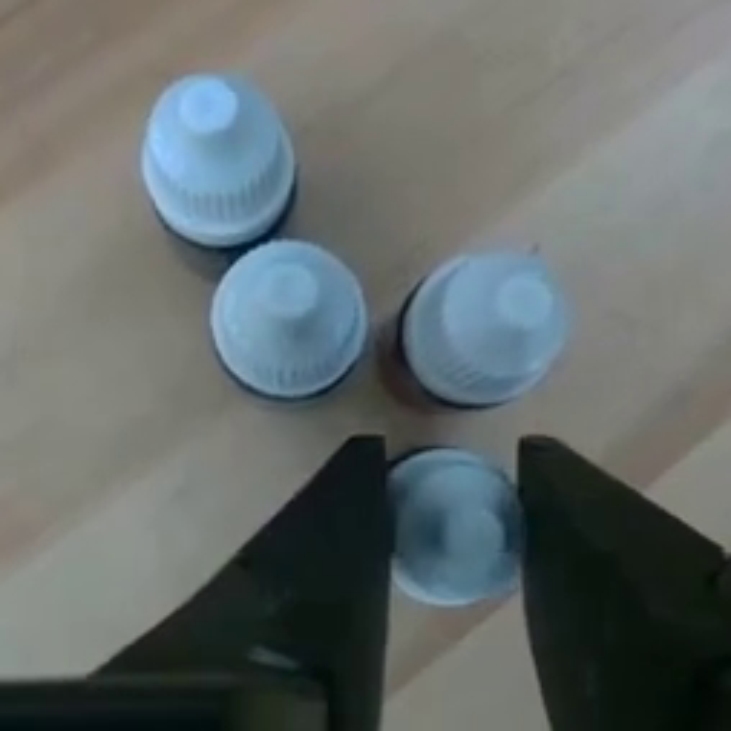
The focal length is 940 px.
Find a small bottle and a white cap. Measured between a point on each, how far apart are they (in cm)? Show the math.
Small bottle: at (453, 493), depth ~ 10.2 cm
White cap: at (217, 142), depth ~ 9.7 cm
Offset in the image plane ~ 4.5 cm
Depth offset = 10.2 - 9.7 = 0.5 cm
Total distance = sqrt(offset in the image plane**2 + depth offset**2) = sqrt(4.5**2 + 0.5**2) = 4.5 cm
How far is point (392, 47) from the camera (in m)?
0.147
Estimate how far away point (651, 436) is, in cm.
14.3
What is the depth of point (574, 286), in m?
0.145
